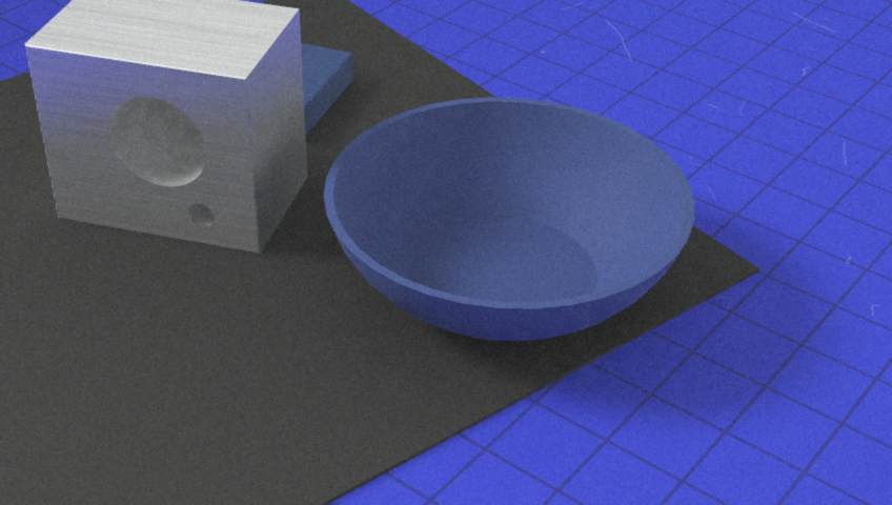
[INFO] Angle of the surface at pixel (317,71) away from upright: 90 deg
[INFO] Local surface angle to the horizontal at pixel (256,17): 0 deg
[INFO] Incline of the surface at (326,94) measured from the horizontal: 90 deg
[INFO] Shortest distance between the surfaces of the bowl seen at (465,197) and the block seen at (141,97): 25 millimeters
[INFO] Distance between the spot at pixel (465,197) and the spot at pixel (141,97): 120 millimeters
